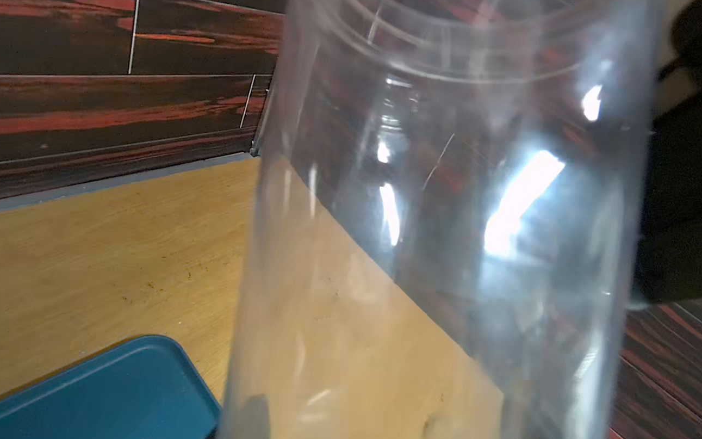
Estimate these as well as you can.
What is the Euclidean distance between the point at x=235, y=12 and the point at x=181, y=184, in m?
about 0.27 m
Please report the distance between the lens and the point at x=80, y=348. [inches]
about 16 in
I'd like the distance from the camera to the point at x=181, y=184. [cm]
about 63 cm
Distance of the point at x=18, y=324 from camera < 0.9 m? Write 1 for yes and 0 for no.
1
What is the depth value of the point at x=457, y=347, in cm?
about 10 cm
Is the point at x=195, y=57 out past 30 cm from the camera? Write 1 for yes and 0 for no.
1
